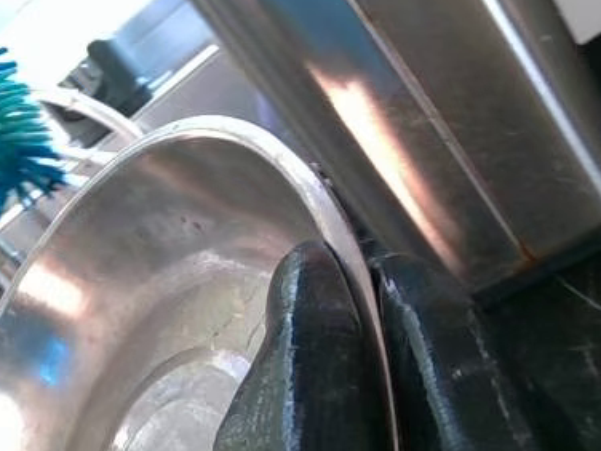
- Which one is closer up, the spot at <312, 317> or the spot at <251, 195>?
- The spot at <312, 317>.
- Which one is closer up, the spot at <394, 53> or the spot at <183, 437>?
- The spot at <183, 437>.
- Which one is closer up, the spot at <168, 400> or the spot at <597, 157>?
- The spot at <168, 400>.
